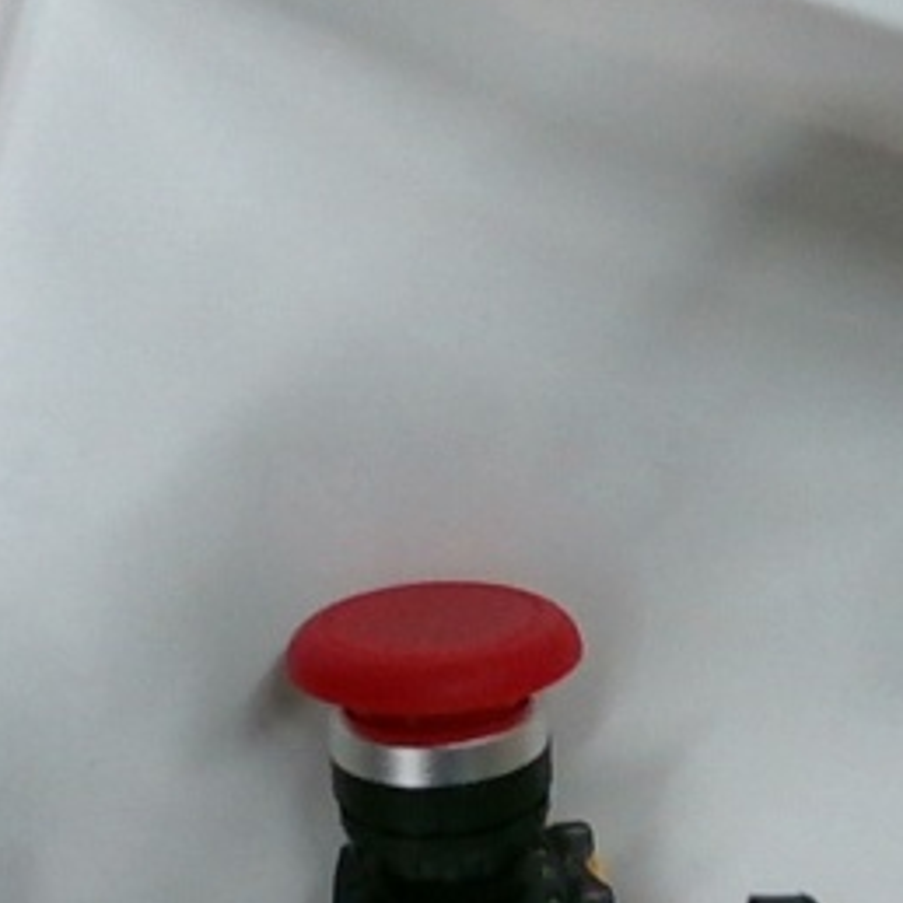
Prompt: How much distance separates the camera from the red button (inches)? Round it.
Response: 7 inches

